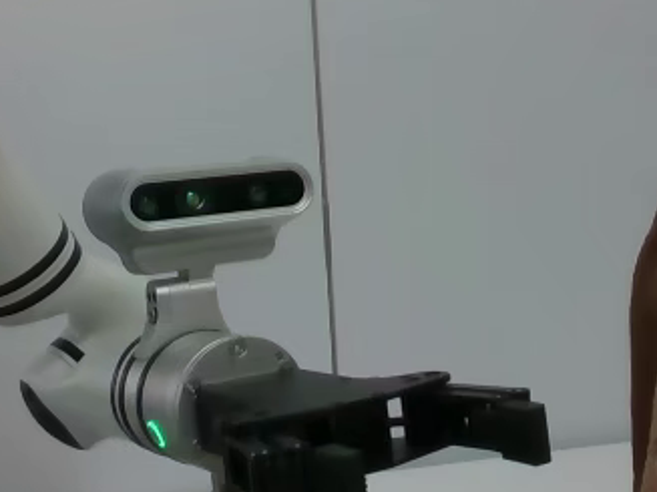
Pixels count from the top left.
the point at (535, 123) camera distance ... 0.972 meters
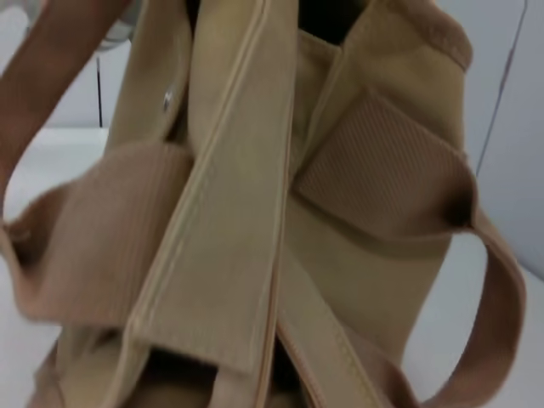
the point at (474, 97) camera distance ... 0.667 meters
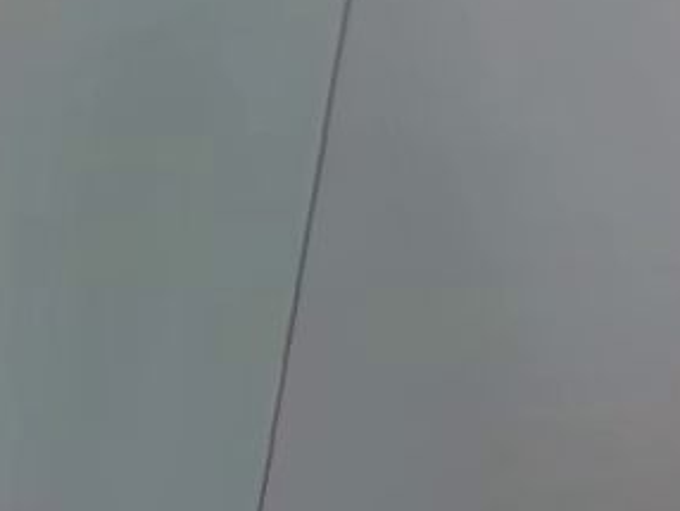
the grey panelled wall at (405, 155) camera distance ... 0.644 meters
